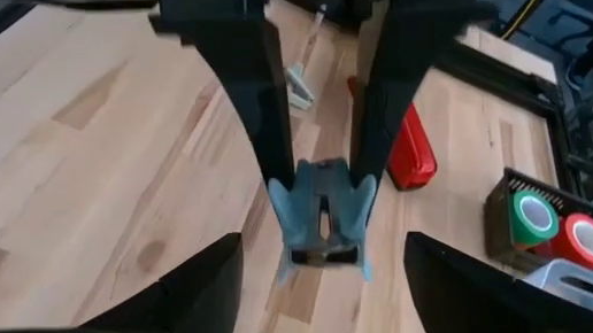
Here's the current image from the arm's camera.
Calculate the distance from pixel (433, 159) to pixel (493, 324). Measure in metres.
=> 0.387m
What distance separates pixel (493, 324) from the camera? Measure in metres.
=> 0.065m
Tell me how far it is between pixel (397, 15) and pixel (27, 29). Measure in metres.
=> 0.466m
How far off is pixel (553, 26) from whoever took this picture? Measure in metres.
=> 3.055m
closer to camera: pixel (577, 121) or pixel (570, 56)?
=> pixel (577, 121)
